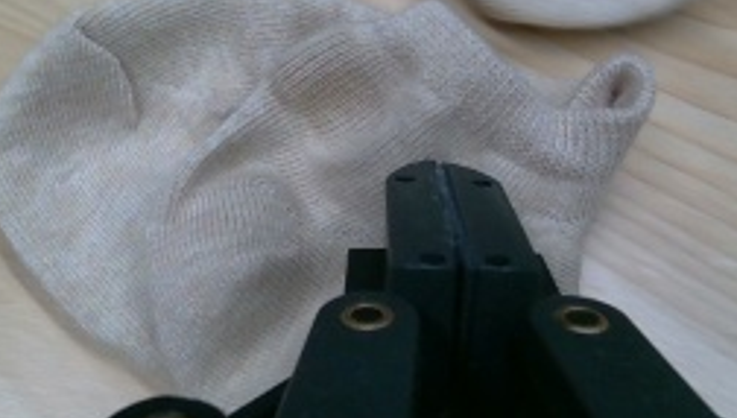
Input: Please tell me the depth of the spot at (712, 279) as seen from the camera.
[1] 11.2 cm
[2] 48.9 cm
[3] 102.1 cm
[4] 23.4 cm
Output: [1]
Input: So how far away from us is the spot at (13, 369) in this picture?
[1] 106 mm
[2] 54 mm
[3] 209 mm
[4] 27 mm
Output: [1]
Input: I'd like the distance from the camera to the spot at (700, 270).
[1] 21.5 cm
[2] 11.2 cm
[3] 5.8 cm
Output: [2]
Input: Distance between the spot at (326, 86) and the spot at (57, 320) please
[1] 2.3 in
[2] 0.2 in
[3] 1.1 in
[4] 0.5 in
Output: [1]
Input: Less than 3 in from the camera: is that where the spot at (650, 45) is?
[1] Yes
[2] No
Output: [2]
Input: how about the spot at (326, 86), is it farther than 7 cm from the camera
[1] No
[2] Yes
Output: [2]
